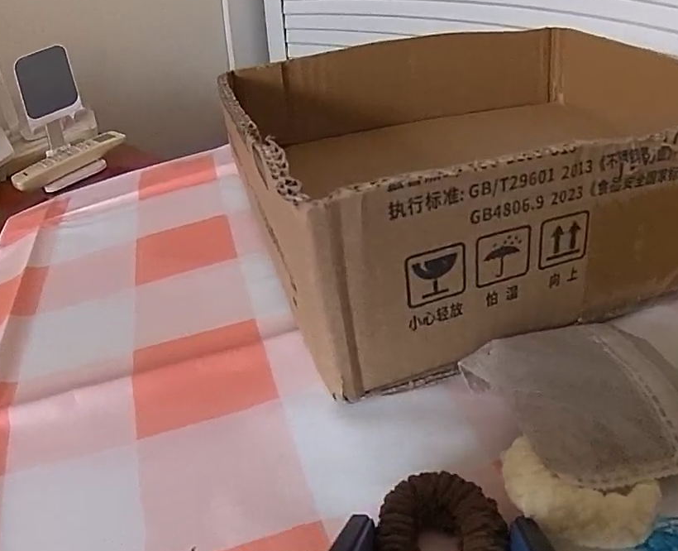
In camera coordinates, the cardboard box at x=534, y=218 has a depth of 0.19 m.
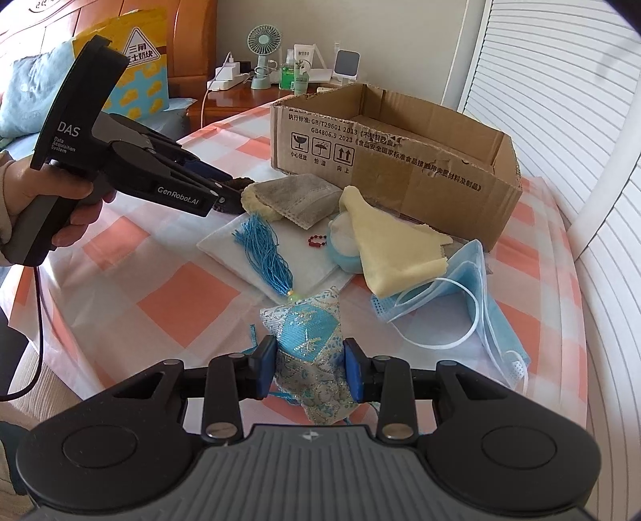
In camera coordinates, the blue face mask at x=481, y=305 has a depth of 0.16 m.
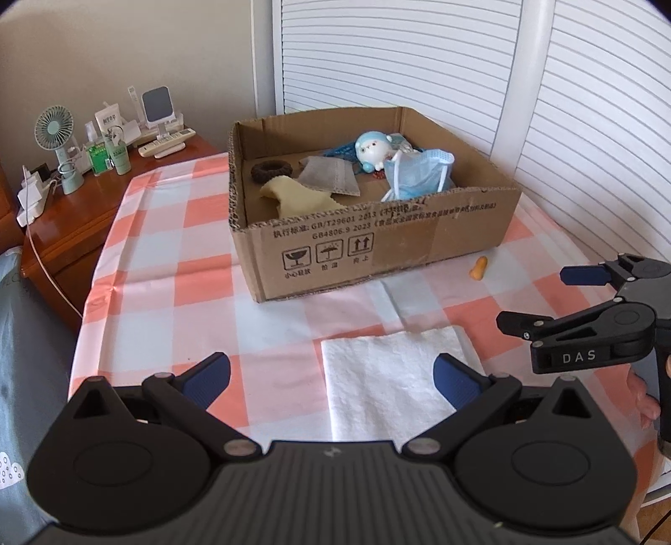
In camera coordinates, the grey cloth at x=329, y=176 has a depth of 0.32 m.
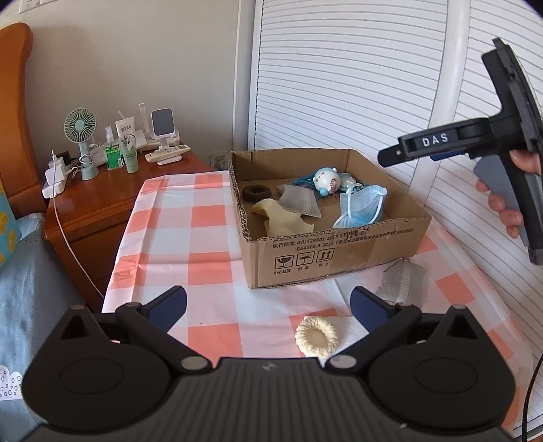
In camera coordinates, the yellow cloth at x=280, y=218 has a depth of 0.32 m.
